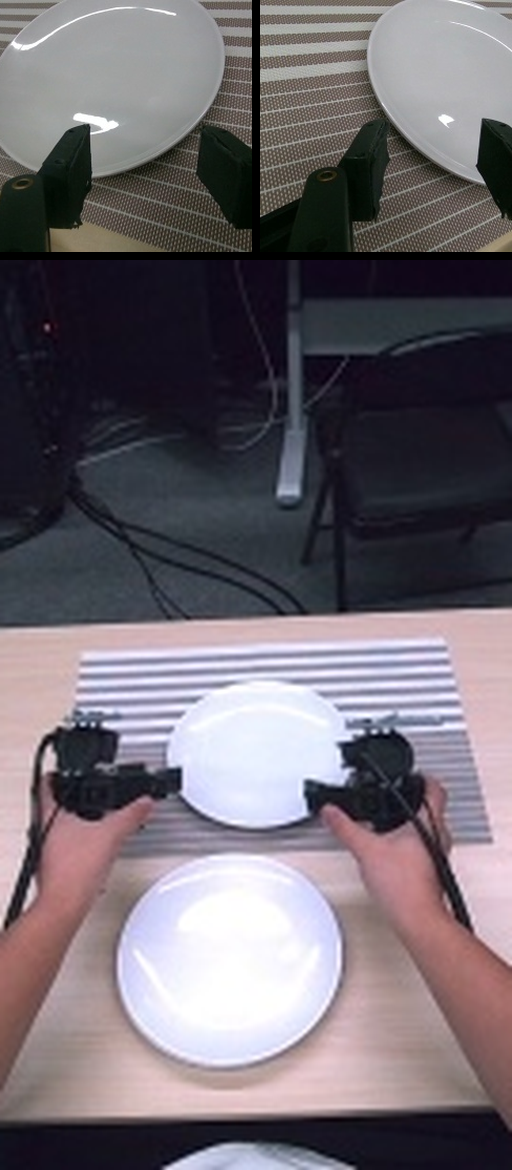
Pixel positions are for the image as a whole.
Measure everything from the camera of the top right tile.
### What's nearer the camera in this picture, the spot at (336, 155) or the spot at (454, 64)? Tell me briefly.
the spot at (336, 155)

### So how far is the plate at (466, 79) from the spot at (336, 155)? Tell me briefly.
I get 0.135 metres.

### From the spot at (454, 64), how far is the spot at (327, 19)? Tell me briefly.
Roughly 0.121 metres.

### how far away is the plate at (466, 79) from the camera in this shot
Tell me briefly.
I'd say 0.205 metres.

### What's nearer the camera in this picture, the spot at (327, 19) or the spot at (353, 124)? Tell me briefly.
Pretty sure it's the spot at (353, 124).

